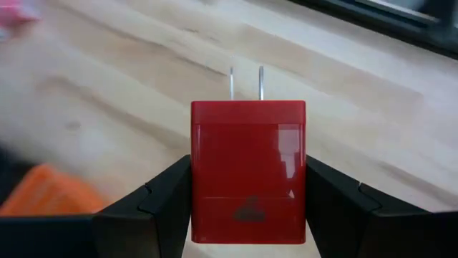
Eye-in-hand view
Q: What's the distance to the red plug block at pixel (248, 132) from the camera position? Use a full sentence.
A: From the viewpoint of this photo, the red plug block at pixel (248, 132) is 9.2 cm away.
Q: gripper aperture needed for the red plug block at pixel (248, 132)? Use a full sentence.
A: Width-wise, the red plug block at pixel (248, 132) comes in at 4.4 cm.
